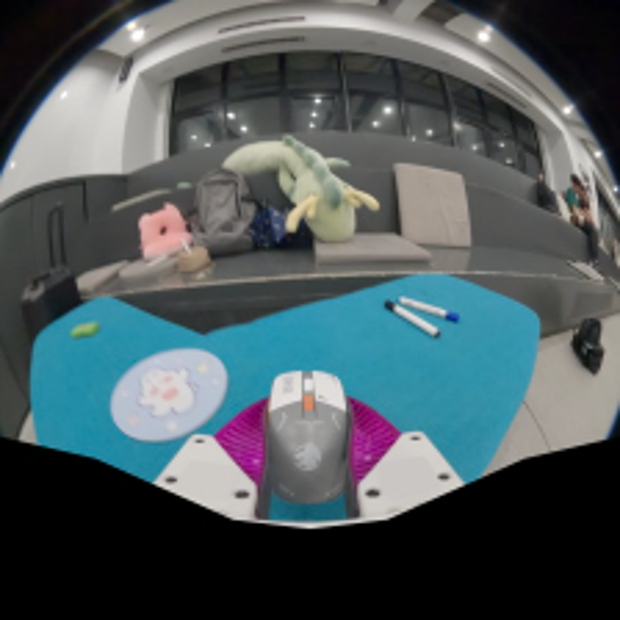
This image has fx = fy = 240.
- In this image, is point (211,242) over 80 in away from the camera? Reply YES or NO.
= NO.
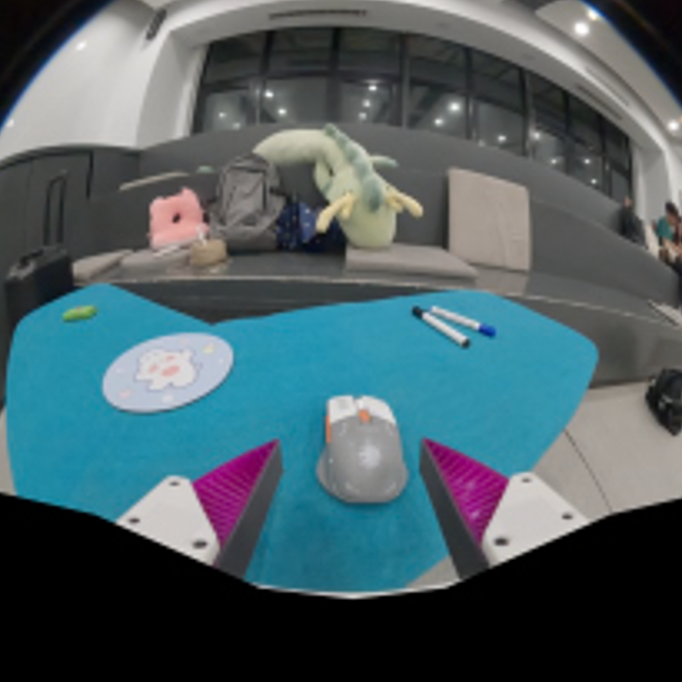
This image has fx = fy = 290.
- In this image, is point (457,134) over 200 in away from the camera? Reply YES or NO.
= NO.
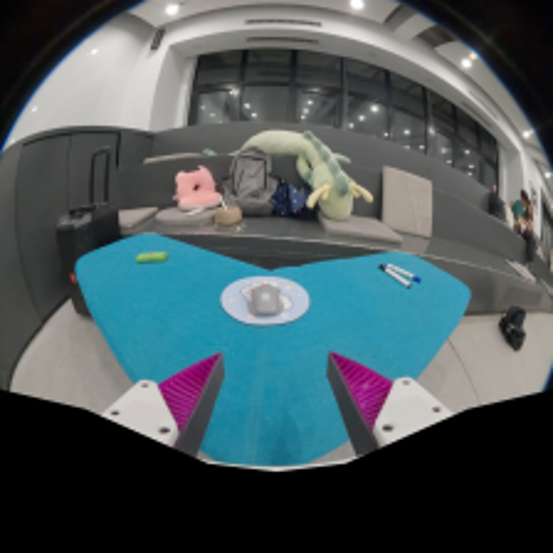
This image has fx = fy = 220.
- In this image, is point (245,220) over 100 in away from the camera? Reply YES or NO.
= NO.
